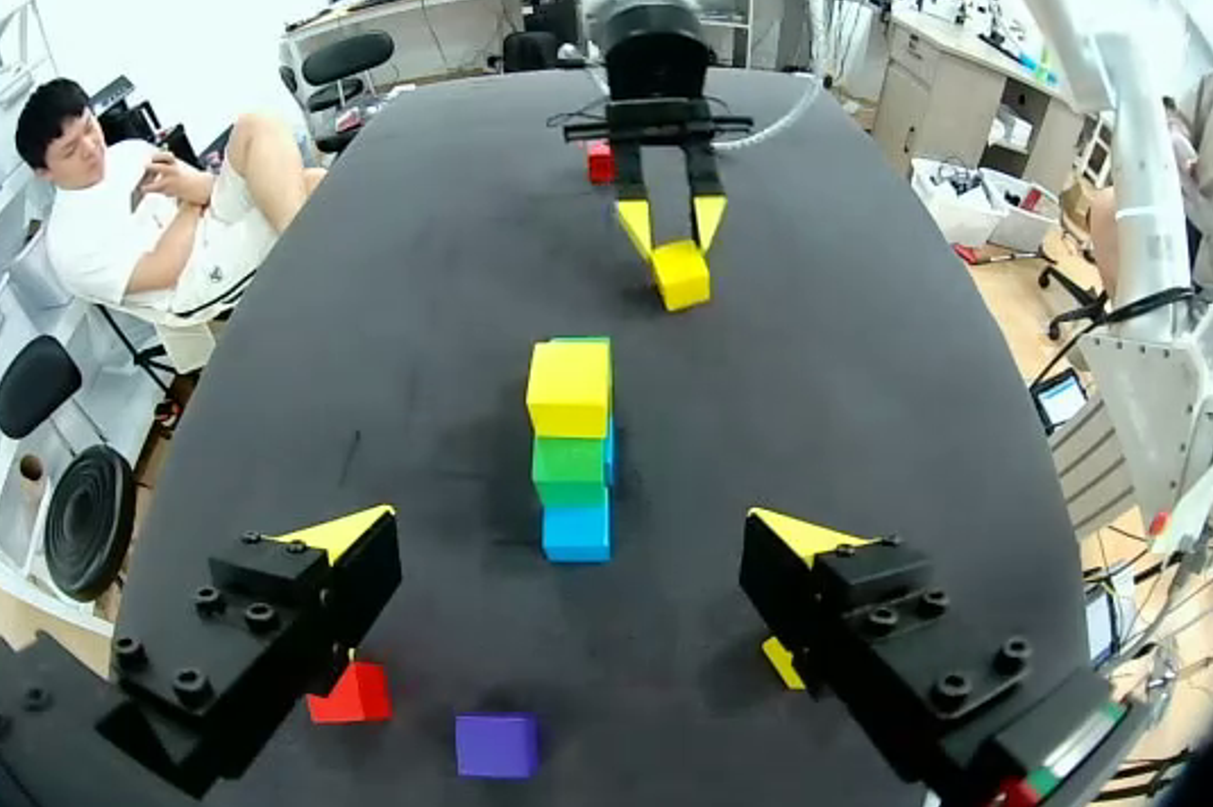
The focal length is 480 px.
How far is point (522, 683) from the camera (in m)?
0.186
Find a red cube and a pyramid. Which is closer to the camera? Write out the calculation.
Red cube: at (350, 692), depth ≈ 15.8 cm
Pyramid: at (572, 447), depth ≈ 20.1 cm
Depths: 15.8 < 20.1
Answer: red cube
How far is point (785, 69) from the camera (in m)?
2.271
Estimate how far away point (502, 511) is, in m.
0.247
